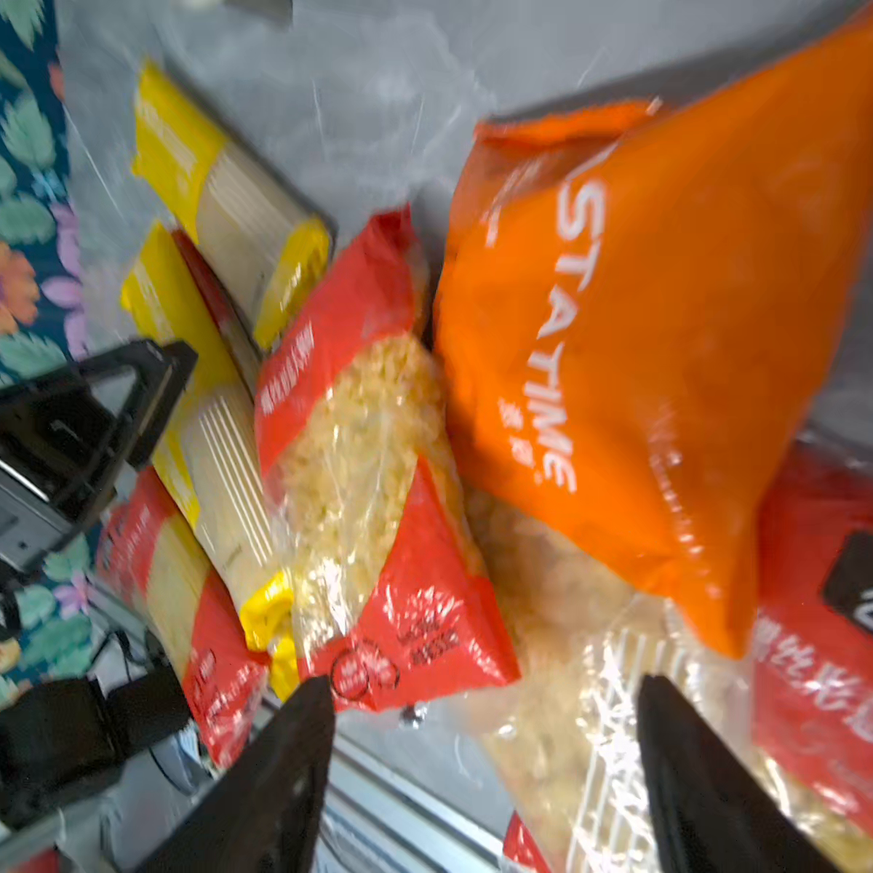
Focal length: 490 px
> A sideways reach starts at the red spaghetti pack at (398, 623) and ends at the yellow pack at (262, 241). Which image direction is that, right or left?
left
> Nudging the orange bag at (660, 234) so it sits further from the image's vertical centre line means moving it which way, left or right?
right
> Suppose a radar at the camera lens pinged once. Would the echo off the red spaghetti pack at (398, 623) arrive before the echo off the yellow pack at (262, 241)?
yes
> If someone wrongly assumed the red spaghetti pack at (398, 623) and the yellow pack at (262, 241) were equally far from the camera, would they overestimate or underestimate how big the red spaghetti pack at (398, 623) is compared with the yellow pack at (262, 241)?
overestimate
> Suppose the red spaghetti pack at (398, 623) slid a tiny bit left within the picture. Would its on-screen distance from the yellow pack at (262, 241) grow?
no
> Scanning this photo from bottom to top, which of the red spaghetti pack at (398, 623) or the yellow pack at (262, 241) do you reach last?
the yellow pack
